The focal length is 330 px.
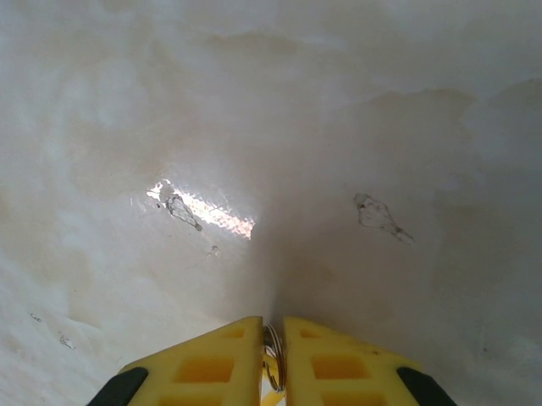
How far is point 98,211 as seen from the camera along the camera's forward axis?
102 mm

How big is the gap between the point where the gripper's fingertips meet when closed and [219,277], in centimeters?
2.2

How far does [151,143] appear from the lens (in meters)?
0.09

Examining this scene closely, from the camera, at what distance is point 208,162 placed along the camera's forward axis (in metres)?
0.09

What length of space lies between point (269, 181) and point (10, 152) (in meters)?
0.09

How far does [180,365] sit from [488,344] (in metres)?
0.07

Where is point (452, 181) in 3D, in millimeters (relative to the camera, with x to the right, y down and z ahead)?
(39, -5, 71)

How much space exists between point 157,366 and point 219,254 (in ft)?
0.12

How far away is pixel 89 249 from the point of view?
10.8 centimetres

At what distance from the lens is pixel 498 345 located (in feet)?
0.26

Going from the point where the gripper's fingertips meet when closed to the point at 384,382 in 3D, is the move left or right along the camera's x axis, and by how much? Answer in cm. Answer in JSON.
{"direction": "right", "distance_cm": 2.0}

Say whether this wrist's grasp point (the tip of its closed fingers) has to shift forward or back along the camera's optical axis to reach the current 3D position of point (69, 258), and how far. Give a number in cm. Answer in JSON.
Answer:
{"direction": "forward", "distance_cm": 1.9}

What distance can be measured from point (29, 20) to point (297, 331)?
10.7 cm

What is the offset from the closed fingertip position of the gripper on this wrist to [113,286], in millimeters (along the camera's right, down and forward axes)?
(-53, -9, 17)

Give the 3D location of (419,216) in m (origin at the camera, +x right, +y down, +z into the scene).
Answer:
(0.034, 0.002, 0.075)

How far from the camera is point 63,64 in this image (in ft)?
0.29

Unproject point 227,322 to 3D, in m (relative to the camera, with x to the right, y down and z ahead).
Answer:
(-0.013, 0.035, 0.101)

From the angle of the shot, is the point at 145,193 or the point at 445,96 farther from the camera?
the point at 145,193

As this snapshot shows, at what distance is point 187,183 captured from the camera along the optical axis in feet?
0.29

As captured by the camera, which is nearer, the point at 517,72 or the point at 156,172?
the point at 517,72

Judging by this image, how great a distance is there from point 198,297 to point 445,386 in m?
0.07

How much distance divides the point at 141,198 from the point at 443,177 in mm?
78

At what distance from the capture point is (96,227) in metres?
0.10

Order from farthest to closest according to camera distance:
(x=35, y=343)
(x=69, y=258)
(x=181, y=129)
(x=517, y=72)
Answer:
(x=35, y=343), (x=69, y=258), (x=181, y=129), (x=517, y=72)

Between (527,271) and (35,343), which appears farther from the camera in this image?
(35,343)

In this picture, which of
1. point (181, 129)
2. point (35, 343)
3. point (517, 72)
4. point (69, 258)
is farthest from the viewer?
point (35, 343)

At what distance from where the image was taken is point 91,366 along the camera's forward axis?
5.00 inches
